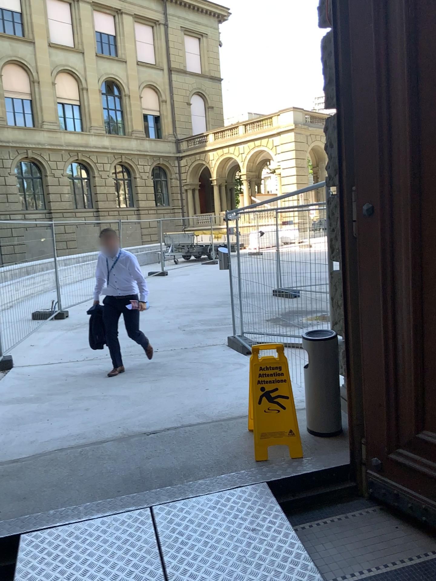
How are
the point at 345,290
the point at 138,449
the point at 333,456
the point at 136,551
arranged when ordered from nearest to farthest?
the point at 136,551, the point at 345,290, the point at 333,456, the point at 138,449

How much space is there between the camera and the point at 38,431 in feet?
11.3

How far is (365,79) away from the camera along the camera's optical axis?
219 centimetres

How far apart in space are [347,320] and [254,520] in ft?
3.51

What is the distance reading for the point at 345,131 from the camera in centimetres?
233

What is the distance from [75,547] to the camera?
2.12 meters

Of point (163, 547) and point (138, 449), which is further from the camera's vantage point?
point (138, 449)

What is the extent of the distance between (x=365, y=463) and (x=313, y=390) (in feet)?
1.89

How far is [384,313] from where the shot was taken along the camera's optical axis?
2.28 meters

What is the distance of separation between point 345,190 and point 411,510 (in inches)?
62.4

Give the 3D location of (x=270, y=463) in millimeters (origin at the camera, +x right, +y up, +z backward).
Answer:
(298, -1003, -2709)

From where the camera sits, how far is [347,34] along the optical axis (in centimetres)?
225

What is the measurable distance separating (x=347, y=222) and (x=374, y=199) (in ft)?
0.66

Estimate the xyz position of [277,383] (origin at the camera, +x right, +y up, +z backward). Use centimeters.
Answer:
(36, -59, -288)

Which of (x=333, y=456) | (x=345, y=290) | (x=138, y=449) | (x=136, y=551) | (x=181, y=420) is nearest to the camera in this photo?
(x=136, y=551)

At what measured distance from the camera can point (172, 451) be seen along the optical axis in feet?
9.61

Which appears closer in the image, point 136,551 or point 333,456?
point 136,551

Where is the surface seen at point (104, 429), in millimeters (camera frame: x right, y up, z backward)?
(-789, -1016, -3389)

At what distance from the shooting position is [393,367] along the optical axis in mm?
2270

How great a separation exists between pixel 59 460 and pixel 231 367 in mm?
2337

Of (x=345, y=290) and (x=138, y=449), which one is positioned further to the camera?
(x=138, y=449)

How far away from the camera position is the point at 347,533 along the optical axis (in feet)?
7.56

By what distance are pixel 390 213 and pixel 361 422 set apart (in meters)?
1.10
